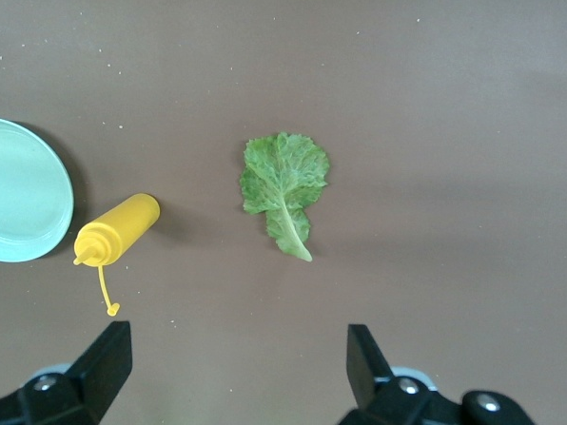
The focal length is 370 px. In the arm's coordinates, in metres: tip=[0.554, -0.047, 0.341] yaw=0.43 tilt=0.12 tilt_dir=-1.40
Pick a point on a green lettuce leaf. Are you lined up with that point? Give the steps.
Green lettuce leaf: pixel (282, 182)
Where the gripper would land: (263, 185)
Offset right in the picture ≈ 0.024 m
Offset up in the picture ≈ 0.006 m
Picture right, in the arm's axes = (cos(yaw), sin(yaw)) = (cos(0.43), sin(0.43)) = (0.909, 0.417)
Picture up, in the arm's axes = (-sin(yaw), cos(yaw)) = (-0.417, 0.909)
Move = offset right · picture right + offset up · picture up = 0.024 · (0.909, 0.417) + 0.006 · (-0.417, 0.909) = (0.019, 0.015) m
Target = tip + move = (0.554, -0.047) + (0.019, 0.015) = (0.573, -0.032) m
Length of the move = √(0.019² + 0.015²) = 0.024 m
Lined up (within 0.02 m)? 0.024 ≥ 0.02, so no
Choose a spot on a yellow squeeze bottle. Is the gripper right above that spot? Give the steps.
Yellow squeeze bottle: pixel (108, 235)
Where the gripper would land: (263, 185)
Offset right in the picture ≈ -0.153 m
Offset up in the picture ≈ -0.024 m
Picture right, in the arm's axes = (cos(yaw), sin(yaw)) = (cos(0.43), sin(0.43)) = (0.909, 0.417)
Picture up, in the arm's axes = (-sin(yaw), cos(yaw)) = (-0.417, 0.909)
Move = offset right · picture right + offset up · picture up = -0.153 · (0.909, 0.417) + (-0.024) · (-0.417, 0.909) = (-0.129, -0.086) m
Target = tip + move = (0.554, -0.047) + (-0.129, -0.086) = (0.425, -0.133) m
Length of the move = √((-0.129)² + (-0.086)²) = 0.155 m
Lined up (within 0.02 m)? 0.155 ≥ 0.02, so no
